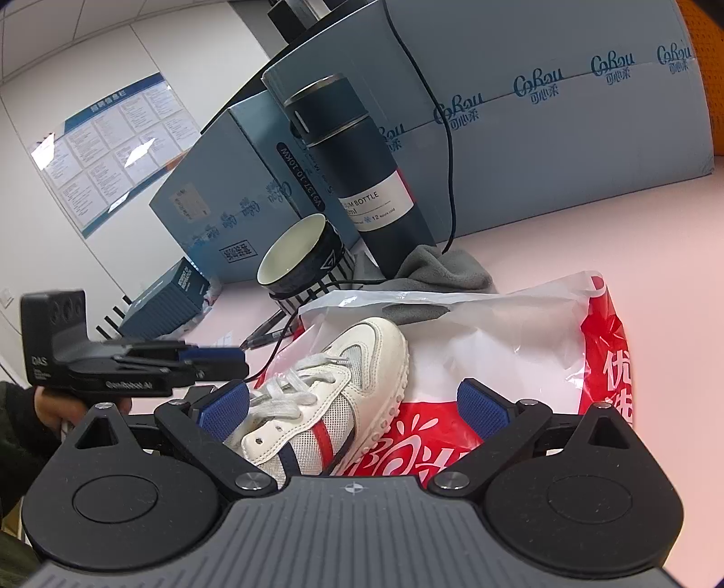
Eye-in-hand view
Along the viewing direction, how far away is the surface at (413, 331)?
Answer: About 28.2 cm.
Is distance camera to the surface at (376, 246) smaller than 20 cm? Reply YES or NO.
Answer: NO.
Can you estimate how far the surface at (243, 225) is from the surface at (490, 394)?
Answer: About 54.0 cm.
